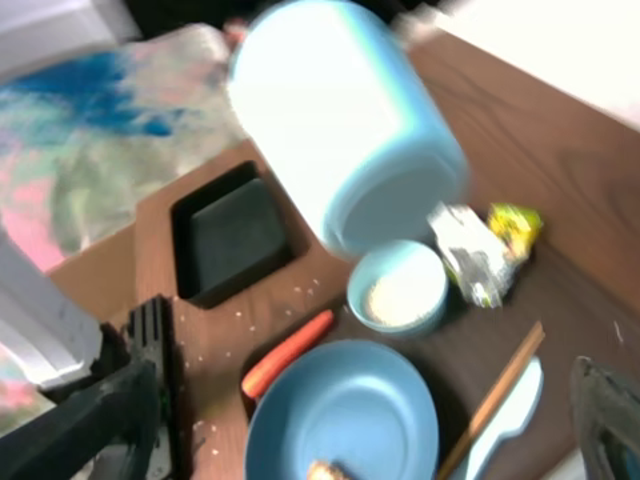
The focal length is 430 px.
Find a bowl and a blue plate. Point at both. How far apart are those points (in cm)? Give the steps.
Bowl: pixel (404, 259), depth ≈ 55.3 cm
Blue plate: pixel (346, 414), depth ≈ 47.5 cm
Gap across the image ≈ 18.1 cm
Depth gap = 55.3 − 47.5 = 7.8 cm
Straight-line distance = √(gap across the image² + depth gap²) = √(18.1² + 7.8²) = 19.7 cm
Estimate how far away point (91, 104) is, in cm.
86.0
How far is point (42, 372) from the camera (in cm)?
41.4
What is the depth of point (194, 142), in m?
0.988
